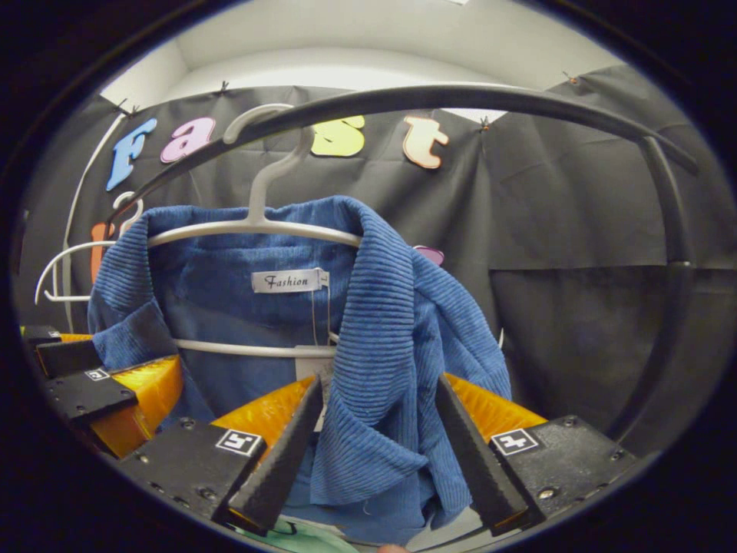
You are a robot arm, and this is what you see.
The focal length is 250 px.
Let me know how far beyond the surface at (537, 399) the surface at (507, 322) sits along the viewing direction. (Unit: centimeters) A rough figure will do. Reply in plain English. It's 21 cm farther away.
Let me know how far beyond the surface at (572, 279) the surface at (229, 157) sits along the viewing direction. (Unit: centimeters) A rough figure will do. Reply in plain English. It's 12 cm farther away.
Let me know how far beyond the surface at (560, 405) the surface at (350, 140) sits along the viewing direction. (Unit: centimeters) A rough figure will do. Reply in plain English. It's 28 cm farther away.
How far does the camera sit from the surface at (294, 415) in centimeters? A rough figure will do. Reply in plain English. It's 9 cm away.
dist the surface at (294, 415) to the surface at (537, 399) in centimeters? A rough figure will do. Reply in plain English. ~87 cm
